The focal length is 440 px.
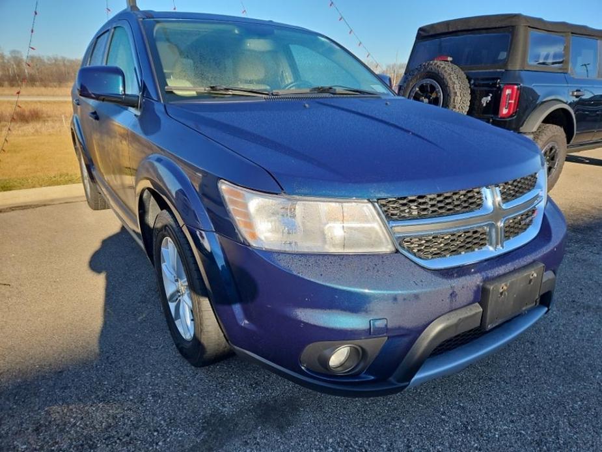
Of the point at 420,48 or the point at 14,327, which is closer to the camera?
the point at 14,327

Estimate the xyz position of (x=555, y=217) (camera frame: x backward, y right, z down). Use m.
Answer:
(-2.14, 1.25, -0.04)

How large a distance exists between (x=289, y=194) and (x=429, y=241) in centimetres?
54

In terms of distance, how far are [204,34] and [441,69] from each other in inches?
112

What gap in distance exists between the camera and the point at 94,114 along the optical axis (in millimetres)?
3170

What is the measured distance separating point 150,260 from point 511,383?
200 centimetres

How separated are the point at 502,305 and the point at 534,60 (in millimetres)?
4321

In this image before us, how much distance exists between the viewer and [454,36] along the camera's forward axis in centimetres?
564

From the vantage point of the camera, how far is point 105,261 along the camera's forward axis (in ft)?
11.3

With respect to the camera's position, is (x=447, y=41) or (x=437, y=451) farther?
(x=447, y=41)

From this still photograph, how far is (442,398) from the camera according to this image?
1.96 meters

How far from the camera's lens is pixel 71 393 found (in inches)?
77.6

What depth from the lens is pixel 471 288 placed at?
1582mm

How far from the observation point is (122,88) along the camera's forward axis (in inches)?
90.9

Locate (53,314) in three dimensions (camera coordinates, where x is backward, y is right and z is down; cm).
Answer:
(-268, -152, 55)

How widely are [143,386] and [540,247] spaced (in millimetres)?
1886

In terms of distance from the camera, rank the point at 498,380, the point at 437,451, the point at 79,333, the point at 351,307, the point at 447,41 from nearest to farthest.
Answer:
the point at 351,307
the point at 437,451
the point at 498,380
the point at 79,333
the point at 447,41

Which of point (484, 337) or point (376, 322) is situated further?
point (484, 337)

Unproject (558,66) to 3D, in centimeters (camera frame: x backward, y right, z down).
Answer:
(-520, 307, -191)

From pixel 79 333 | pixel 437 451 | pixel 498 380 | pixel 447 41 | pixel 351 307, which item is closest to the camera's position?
pixel 351 307

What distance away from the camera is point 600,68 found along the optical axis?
5910mm

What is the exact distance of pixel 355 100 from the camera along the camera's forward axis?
2.53 m

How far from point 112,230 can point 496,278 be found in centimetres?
354
